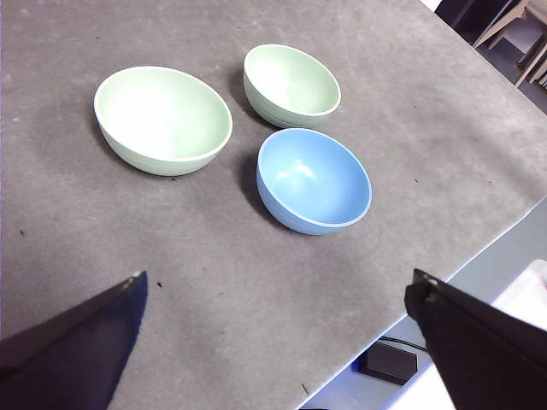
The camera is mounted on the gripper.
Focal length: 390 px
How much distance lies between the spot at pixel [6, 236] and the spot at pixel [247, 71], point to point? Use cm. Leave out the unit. 32.0
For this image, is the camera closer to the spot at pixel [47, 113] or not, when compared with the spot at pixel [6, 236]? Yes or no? No
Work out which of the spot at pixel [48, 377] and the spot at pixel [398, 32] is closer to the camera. spot at pixel [48, 377]
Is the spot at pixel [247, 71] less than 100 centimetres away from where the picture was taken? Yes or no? Yes
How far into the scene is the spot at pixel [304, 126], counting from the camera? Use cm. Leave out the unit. 53.0
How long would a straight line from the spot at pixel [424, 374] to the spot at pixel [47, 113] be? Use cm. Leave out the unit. 49.1
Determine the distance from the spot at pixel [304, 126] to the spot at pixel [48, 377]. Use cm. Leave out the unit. 47.7
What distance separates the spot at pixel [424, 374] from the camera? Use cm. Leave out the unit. 41.4
